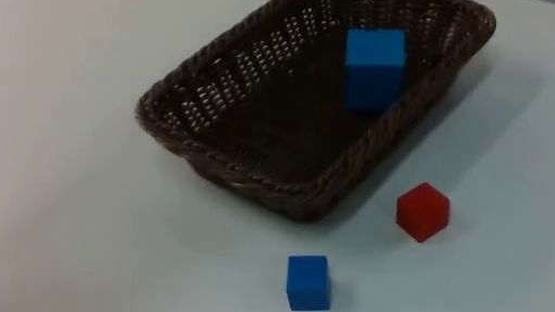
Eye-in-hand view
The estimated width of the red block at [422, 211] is 4.1 centimeters.
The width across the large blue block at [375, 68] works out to 4.9 centimeters.
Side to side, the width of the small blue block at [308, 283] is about 2.9 centimeters.
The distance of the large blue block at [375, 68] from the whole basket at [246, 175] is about 15.8 centimeters.
